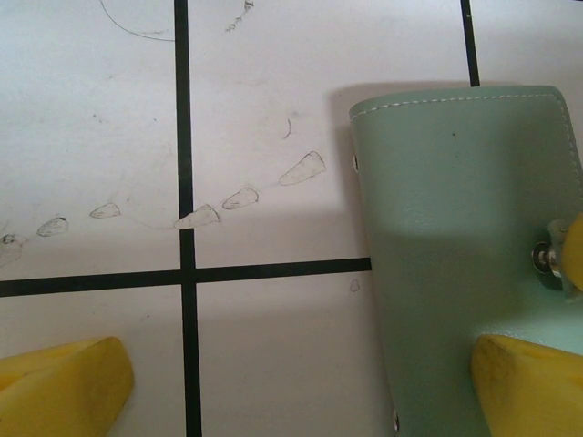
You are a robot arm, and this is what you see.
left or right of the jaws: the green card holder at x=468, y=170
right
Does the TCP fall short of the green card holder after 4 centimetres along its heading? True or false?
false
Up-down offset from the TCP line to the green card holder, per the wrist camera?
up 4.1 centimetres
